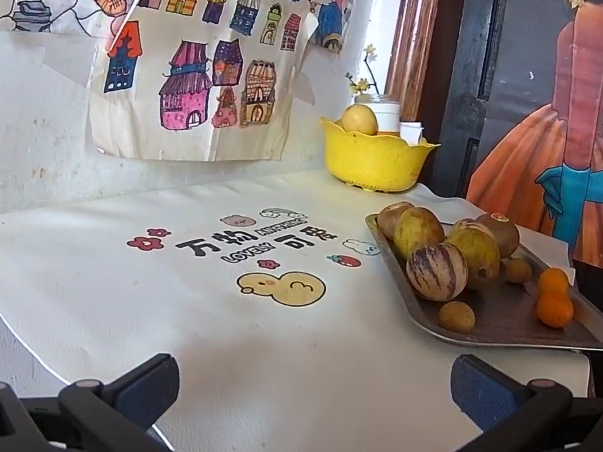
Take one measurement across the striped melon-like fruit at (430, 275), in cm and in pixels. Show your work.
True size: about 4.8 cm
Opposite edges: (410, 282), (466, 263)
Size in pixels = sqrt((466 - 410)^2 + (282 - 263)^2) = 59 px
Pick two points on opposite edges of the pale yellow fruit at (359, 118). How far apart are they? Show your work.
True size: about 5.6 cm
Opposite edges: (342, 116), (377, 121)
Size in pixels = sqrt((377 - 342)^2 + (121 - 116)^2) = 35 px
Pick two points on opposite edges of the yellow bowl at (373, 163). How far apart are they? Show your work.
True size: about 16.9 cm
Opposite edges: (325, 149), (420, 171)
Size in pixels = sqrt((420 - 325)^2 + (171 - 149)^2) = 98 px
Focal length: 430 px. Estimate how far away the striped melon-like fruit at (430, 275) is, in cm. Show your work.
Depth = focal length * true size / size in pixels = 430 * 4.8 / 59 = 35.0 cm
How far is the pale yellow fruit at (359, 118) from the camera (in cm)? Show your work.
Depth = focal length * true size / size in pixels = 430 * 5.6 / 35 = 68.8 cm
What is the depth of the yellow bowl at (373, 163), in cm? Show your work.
Depth = focal length * true size / size in pixels = 430 * 16.9 / 98 = 74.2 cm
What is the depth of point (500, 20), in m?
0.849
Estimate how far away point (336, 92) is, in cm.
78.3
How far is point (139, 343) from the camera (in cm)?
21.7
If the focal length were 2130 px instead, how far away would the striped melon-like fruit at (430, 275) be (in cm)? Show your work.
Depth = focal length * true size / size in pixels = 2130 * 4.8 / 59 = 173.3 cm
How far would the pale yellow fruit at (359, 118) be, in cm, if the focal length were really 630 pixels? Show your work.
Depth = focal length * true size / size in pixels = 630 * 5.6 / 35 = 100.8 cm
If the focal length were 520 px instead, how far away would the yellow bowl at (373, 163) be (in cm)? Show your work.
Depth = focal length * true size / size in pixels = 520 * 16.9 / 98 = 89.7 cm
